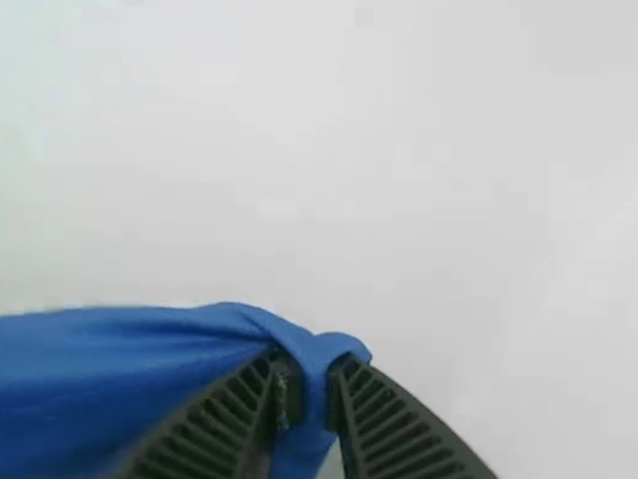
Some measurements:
(1) Can you tell how far point (36, 12) is from the camera?
Solution: 39.7 cm
(2) Could you estimate how far point (243, 6) is from the camera?
Solution: 38.1 cm
(3) Let me know the depth of point (296, 44).
Solution: 38.2 cm
(4) More than 30 cm between the camera and point (209, 77)?
Solution: yes
